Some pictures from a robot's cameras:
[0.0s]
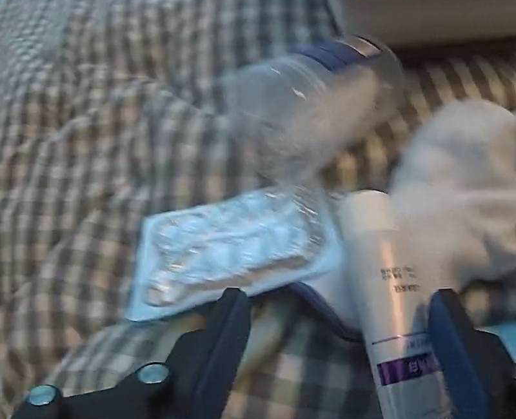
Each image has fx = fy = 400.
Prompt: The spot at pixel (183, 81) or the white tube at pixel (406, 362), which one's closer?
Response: the white tube at pixel (406, 362)

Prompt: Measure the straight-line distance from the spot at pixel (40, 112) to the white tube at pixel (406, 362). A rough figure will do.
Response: 33 cm

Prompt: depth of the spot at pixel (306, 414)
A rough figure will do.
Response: 14 cm

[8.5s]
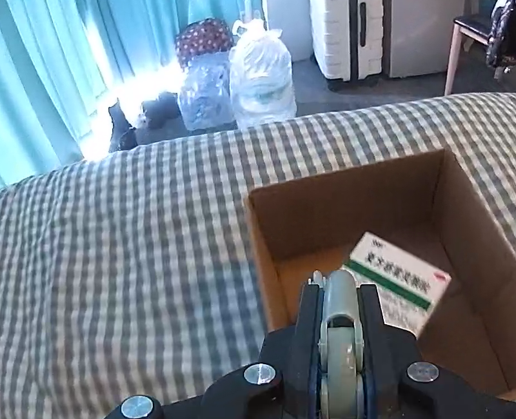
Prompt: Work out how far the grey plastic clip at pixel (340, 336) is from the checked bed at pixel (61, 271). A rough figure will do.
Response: 44 cm

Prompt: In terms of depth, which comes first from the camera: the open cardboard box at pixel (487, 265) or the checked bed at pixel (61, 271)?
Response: the open cardboard box

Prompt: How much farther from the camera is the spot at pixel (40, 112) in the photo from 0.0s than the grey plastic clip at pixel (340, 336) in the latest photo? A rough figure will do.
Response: 21 cm

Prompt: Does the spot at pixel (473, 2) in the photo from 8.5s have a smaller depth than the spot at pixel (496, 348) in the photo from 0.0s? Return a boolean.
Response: false

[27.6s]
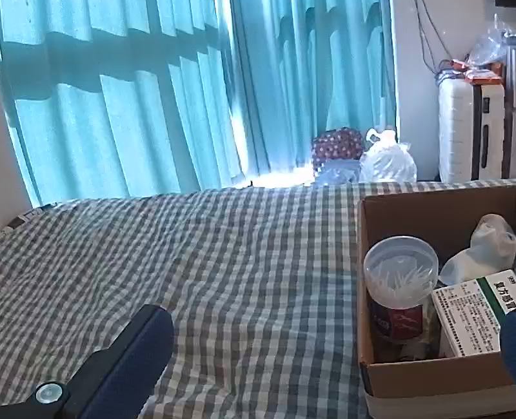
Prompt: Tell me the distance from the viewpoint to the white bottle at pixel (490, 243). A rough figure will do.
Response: 33 cm

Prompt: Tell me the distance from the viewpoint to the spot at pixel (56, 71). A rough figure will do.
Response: 97 cm

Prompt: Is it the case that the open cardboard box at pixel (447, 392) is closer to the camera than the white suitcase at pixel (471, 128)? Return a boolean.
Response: true

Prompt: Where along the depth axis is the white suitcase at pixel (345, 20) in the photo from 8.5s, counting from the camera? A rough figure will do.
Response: 156 cm

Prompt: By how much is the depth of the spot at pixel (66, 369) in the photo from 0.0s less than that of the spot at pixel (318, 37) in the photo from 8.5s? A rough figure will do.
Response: 158 cm

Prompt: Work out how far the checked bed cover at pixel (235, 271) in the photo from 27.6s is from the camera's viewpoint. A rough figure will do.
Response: 53 cm

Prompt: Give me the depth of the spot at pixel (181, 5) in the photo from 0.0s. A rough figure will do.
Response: 30 cm

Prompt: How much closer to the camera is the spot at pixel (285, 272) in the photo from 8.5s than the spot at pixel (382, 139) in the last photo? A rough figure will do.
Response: 124 cm

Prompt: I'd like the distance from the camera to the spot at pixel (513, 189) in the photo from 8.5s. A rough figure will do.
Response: 39 cm

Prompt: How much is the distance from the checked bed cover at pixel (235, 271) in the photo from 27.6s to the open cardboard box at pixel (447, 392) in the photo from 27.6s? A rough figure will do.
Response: 33 cm

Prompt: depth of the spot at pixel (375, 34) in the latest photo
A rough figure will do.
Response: 201 cm

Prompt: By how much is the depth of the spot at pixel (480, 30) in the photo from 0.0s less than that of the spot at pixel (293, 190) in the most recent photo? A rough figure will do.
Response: 45 cm

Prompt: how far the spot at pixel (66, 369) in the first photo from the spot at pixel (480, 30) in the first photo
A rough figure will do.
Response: 31 cm

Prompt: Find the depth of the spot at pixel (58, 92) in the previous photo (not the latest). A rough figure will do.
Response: 145 cm

